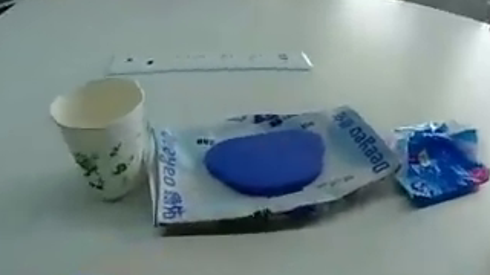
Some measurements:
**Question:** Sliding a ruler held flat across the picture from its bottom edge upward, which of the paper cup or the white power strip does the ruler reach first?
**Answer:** the paper cup

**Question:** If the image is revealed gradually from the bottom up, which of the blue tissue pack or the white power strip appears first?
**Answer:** the blue tissue pack

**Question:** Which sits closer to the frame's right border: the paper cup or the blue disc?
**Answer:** the blue disc

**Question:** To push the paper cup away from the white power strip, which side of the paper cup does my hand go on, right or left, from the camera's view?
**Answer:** right

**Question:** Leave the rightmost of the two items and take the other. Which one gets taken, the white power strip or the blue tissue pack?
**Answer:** the white power strip

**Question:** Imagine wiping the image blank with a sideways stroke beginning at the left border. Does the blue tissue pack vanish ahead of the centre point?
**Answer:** no

